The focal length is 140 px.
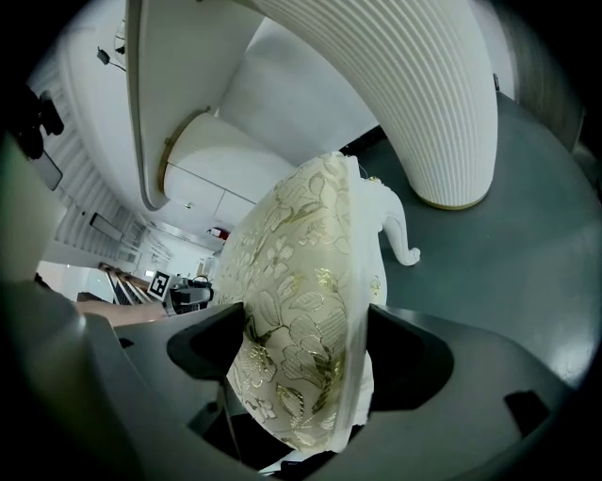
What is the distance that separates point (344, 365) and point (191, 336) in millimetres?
71

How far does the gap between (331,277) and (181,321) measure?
0.246 feet

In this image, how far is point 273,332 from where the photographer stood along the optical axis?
0.077 metres

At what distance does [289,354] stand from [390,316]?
57mm

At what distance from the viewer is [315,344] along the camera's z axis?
0.063 m

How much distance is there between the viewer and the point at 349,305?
2.72 inches

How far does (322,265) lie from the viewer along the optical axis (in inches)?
3.12

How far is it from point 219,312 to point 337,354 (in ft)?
0.203

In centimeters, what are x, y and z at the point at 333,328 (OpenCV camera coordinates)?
(1.6, 4.5, 6.4)

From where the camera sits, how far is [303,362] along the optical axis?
0.062 metres

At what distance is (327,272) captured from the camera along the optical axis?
0.253 feet

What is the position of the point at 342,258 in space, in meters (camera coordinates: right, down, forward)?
(0.024, 0.010, 0.081)

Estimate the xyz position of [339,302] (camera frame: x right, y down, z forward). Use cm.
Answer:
(2.0, 3.2, 6.9)

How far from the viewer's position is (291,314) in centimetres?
7.5

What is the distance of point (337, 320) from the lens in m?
0.066

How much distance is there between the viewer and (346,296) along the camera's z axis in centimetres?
7.1

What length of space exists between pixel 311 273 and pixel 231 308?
0.158ft
